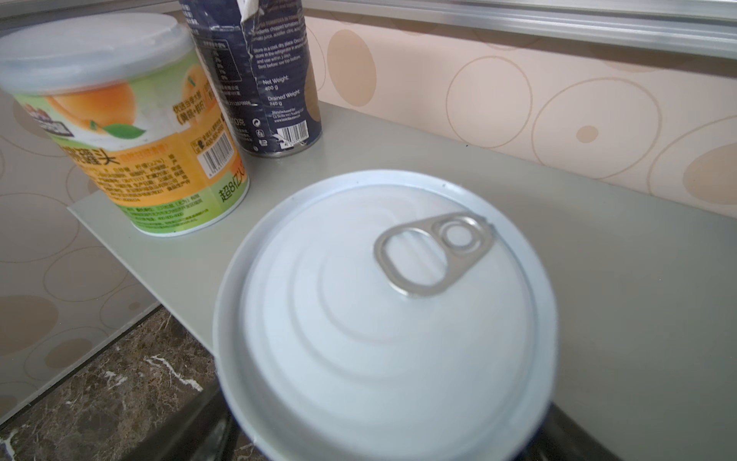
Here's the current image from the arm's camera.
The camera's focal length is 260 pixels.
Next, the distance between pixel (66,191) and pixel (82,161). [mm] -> Roughly 427 mm in a straight line.
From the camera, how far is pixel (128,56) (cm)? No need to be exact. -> It's about 10 cm away.
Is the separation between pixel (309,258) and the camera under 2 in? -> No
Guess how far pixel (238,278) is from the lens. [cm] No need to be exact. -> It's roughly 9 cm from the lens.
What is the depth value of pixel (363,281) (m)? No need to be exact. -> The depth is 0.09 m.
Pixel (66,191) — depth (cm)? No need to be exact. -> That's 39 cm.
